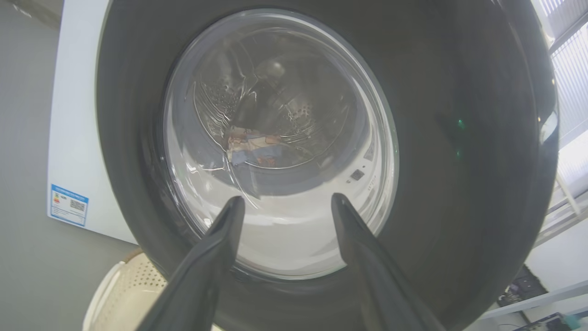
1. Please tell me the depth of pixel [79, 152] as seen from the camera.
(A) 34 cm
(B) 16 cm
(A) 34 cm
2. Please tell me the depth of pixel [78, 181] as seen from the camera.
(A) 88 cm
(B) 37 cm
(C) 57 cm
(B) 37 cm
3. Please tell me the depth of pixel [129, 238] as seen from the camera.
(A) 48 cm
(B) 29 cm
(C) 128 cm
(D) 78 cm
(A) 48 cm
